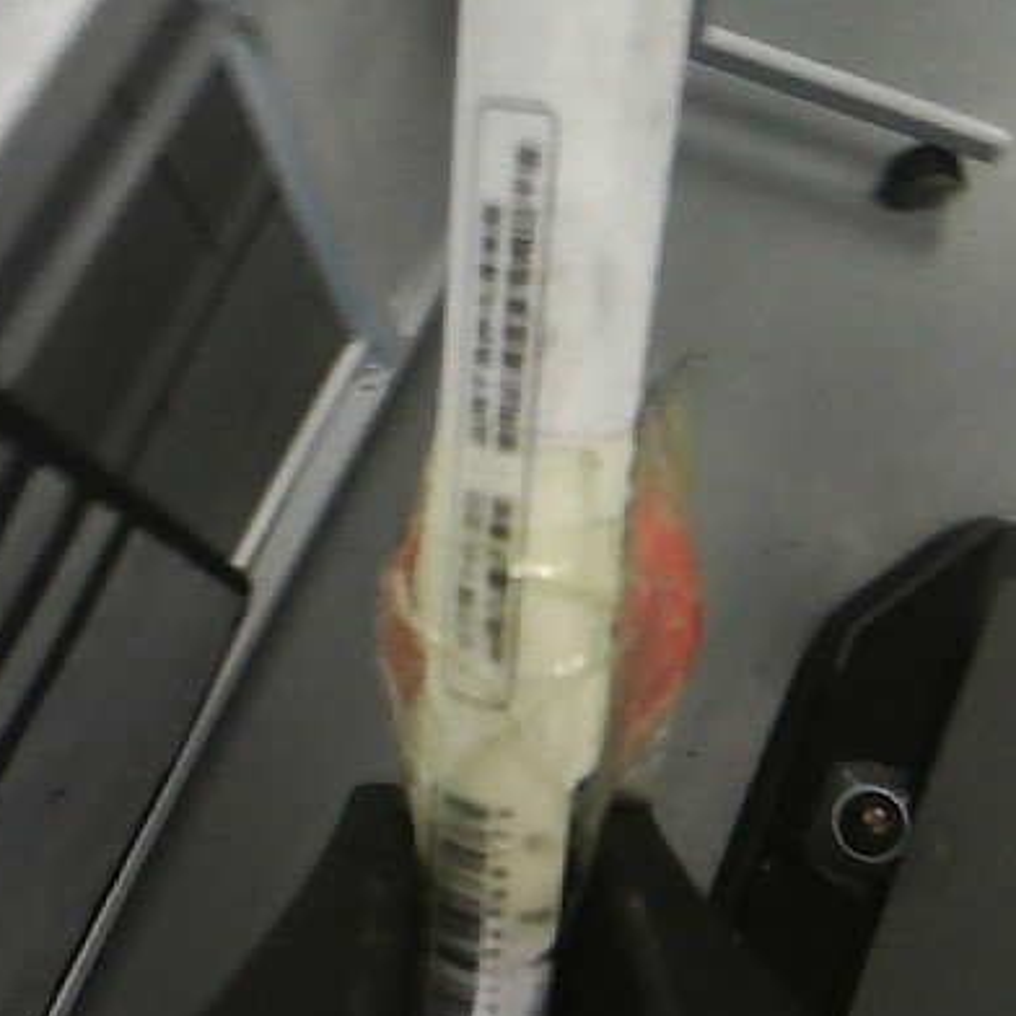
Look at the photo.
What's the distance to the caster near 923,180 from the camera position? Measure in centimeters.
Approximately 108.1 cm.
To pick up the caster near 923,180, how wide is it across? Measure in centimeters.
Approximately 6.8 cm.
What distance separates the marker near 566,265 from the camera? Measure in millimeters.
Approximately 83 mm.
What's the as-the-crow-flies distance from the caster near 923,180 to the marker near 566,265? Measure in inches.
Approximately 43.0 in.
